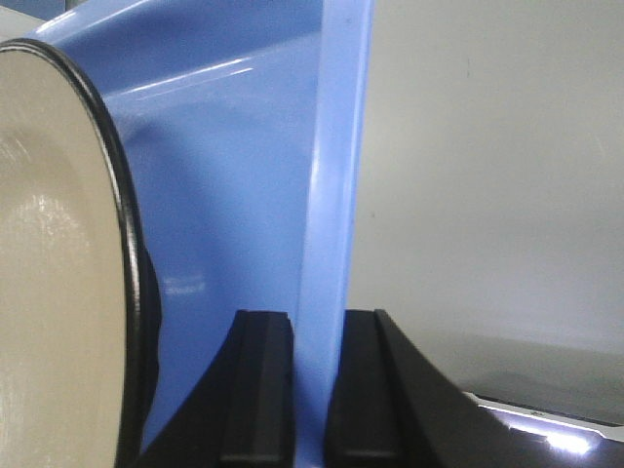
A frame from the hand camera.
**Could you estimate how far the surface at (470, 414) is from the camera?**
That's 2.9 in.

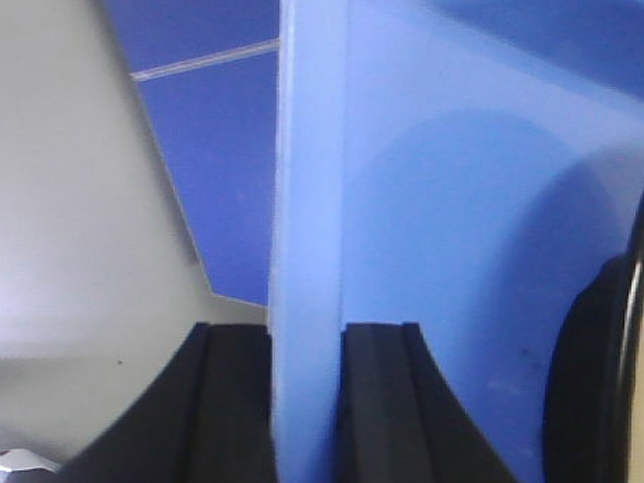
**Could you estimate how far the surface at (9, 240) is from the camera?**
That's 40.1 in.

